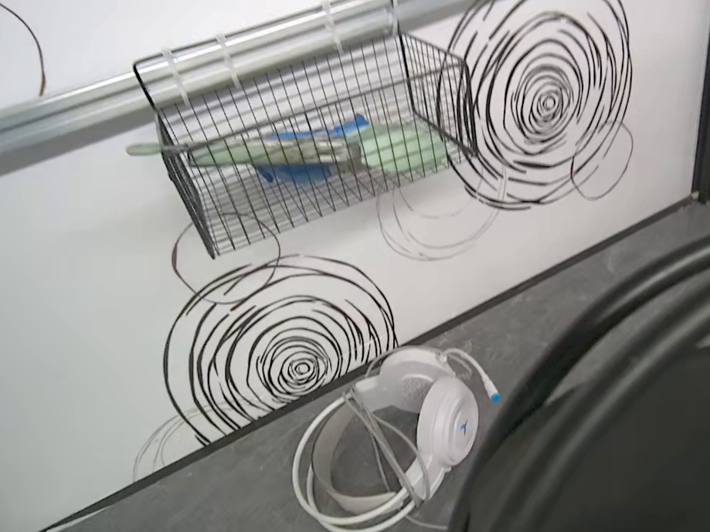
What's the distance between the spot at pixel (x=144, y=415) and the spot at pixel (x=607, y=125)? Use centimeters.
77.0 cm
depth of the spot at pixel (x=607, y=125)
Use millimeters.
760 mm
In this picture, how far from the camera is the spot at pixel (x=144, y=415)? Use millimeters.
740 mm
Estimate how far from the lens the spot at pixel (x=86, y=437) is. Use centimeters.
72.9 cm
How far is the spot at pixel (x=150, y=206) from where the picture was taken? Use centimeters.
63.7 cm
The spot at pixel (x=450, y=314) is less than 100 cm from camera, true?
yes
